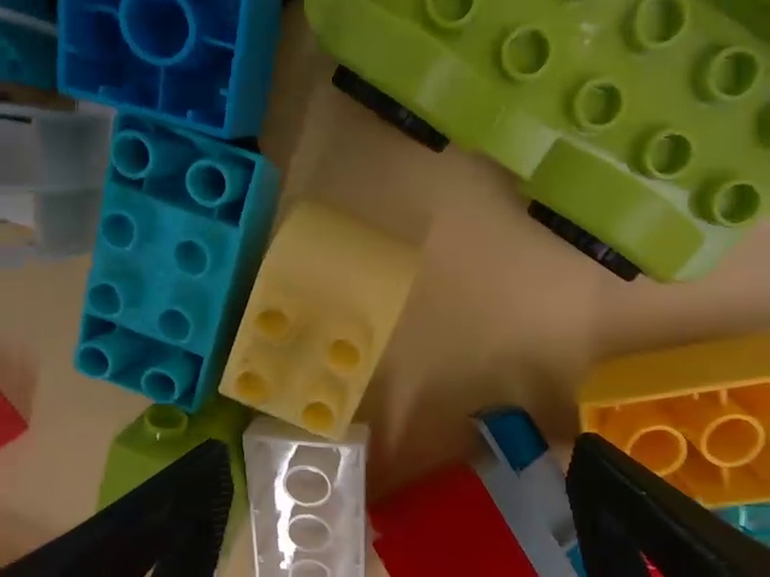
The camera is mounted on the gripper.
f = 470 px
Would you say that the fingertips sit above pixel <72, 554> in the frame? yes
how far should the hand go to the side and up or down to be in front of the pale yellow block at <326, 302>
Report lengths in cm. 1.6 left; 2.4 up
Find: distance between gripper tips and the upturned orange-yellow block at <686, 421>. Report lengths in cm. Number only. 7.0
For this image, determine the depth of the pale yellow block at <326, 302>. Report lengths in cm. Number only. 10.5
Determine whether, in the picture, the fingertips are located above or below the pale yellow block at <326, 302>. below
